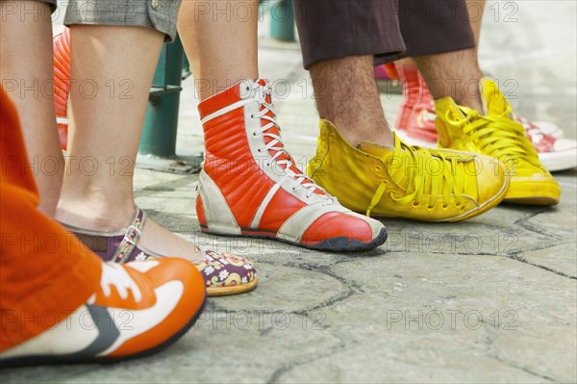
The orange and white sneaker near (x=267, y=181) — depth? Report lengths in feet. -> 5.7 ft
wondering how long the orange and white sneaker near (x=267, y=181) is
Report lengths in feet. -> 0.8 ft
